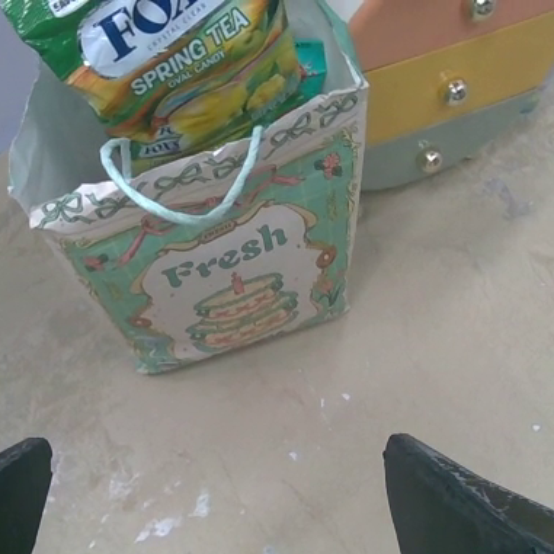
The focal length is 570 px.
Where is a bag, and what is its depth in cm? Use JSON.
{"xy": [215, 253], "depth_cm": 36.6}
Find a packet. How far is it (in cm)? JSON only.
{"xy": [179, 76], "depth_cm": 30.9}
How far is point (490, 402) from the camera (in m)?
0.498
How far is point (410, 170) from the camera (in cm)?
55.0
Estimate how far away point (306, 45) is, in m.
0.384
